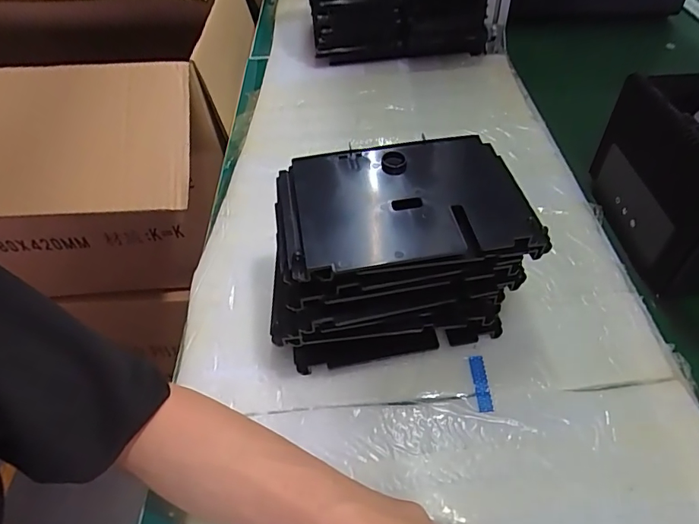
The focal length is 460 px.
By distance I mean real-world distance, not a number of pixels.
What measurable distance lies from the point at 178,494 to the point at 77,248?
587mm

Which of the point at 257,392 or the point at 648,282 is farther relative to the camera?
the point at 648,282

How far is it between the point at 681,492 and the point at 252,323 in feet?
1.193

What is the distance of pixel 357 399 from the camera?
1.257 feet

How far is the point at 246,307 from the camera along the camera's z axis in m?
0.458

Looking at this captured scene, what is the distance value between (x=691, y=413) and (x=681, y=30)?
2.749 feet

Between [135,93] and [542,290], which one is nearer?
[542,290]

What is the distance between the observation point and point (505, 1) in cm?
74.4

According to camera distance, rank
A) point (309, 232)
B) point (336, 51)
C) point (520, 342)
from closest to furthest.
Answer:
point (309, 232) < point (520, 342) < point (336, 51)

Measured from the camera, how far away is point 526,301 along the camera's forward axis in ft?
1.383

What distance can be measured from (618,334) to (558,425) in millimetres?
108

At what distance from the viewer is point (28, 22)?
0.941 m

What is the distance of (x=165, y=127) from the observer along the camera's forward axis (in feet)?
1.880

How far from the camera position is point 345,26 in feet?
2.402

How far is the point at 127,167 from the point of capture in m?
0.606

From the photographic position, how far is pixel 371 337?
1.215ft

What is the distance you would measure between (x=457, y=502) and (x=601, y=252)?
292 mm

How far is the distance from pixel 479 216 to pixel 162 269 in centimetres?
64.4

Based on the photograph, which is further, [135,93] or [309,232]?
[135,93]

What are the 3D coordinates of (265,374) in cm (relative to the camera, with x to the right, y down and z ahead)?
(-7.2, 9.7, 40.8)

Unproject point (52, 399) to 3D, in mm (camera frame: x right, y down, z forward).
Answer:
(-169, 78, 281)

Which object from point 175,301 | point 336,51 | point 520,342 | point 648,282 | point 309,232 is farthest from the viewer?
point 175,301

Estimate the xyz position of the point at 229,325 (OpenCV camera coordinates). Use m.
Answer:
(-0.111, 0.059, 0.446)
